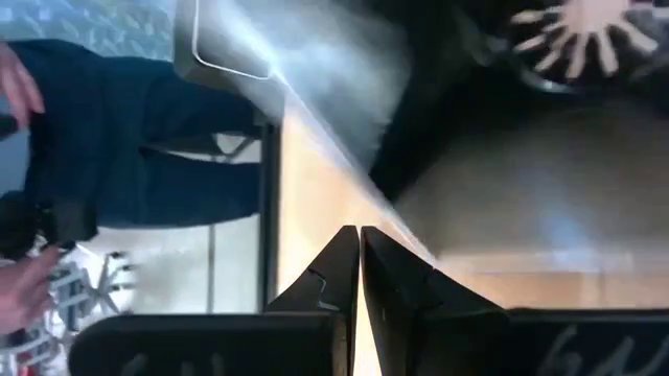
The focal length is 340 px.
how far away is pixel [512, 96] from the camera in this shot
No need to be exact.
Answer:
around 109 mm
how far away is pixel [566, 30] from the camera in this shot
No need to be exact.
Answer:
around 97 mm
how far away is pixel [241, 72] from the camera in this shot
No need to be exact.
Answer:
around 177 mm
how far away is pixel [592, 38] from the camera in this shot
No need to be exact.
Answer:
around 93 mm
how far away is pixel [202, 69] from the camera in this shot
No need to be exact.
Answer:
around 166 mm
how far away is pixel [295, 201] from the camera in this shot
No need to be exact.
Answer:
around 184 mm
